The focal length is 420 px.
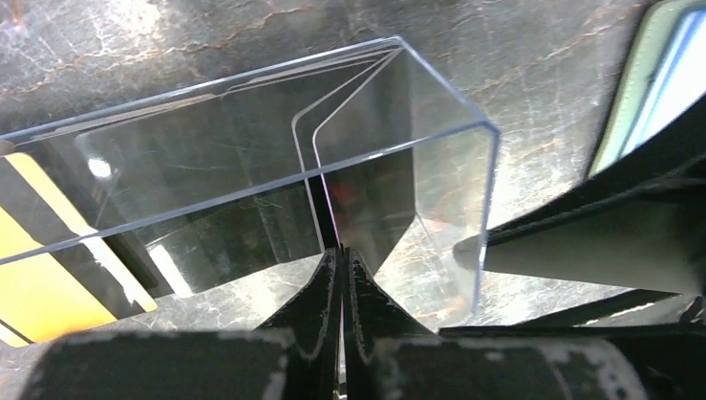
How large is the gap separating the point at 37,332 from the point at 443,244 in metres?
0.195

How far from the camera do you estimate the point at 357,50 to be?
0.143m

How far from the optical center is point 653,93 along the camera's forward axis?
183 mm

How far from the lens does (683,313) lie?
395 mm

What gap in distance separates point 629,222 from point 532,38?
84mm

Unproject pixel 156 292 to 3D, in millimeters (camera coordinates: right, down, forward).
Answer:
(-86, 40, 179)

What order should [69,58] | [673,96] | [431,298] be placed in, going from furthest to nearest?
[431,298], [673,96], [69,58]

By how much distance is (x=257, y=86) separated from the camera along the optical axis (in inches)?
5.50

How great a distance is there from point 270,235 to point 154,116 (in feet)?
0.224

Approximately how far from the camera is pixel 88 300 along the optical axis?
16.8cm

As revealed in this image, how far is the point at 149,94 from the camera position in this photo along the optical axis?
136mm

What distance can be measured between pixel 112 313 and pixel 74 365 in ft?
0.560

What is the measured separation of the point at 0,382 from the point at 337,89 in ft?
0.765

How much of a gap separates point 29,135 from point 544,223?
166 mm

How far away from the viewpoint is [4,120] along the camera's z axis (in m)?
0.129

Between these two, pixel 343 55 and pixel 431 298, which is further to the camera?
pixel 431 298

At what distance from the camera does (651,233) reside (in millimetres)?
112

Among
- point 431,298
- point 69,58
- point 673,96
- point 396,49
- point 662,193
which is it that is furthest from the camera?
point 431,298

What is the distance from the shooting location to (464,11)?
14.5 centimetres

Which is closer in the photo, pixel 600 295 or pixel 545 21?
pixel 545 21

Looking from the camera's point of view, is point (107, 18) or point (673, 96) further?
point (673, 96)

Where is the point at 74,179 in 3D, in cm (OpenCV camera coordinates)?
(-9.1, -0.7, 13.4)

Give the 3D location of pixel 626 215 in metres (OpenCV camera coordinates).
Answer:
(0.072, 0.004, 0.109)
